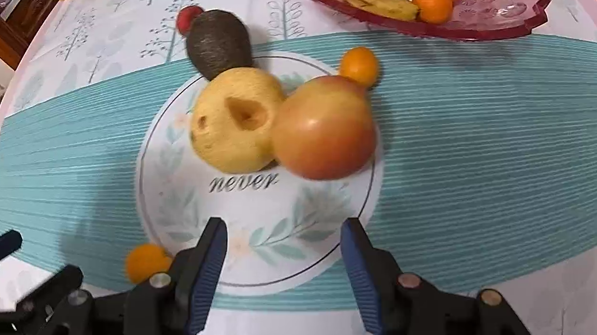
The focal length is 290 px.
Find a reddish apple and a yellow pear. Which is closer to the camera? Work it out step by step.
Reddish apple: pixel (324, 133), depth ≈ 14.8 cm
Yellow pear: pixel (234, 120), depth ≈ 17.5 cm
Depths: 14.8 < 17.5
Closer to the camera: reddish apple
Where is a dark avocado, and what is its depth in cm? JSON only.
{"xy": [217, 50], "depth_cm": 21.4}
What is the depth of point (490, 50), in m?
0.22
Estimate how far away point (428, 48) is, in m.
0.23
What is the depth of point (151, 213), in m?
0.22
